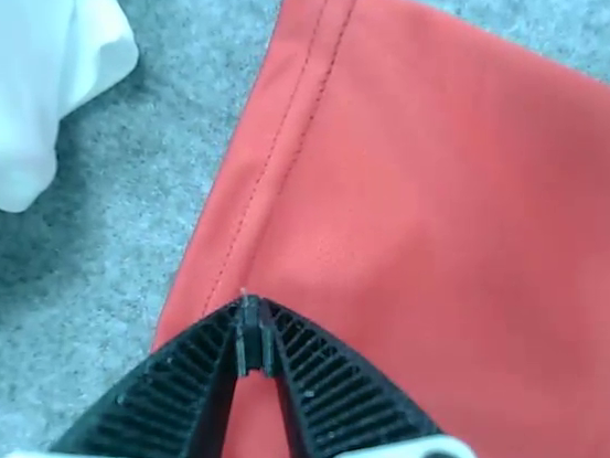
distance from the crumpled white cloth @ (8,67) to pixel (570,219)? 14 centimetres
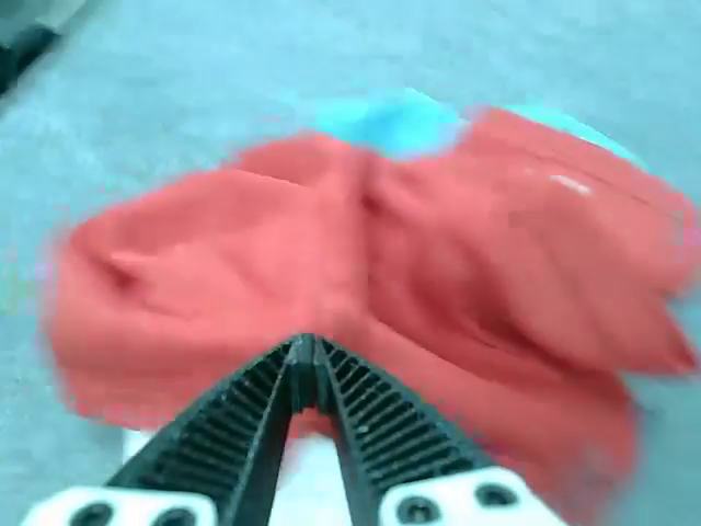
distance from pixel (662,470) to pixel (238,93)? 27 centimetres
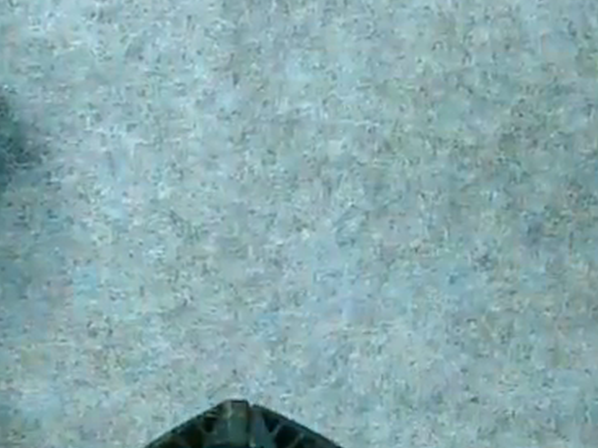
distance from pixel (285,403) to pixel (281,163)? 8 centimetres
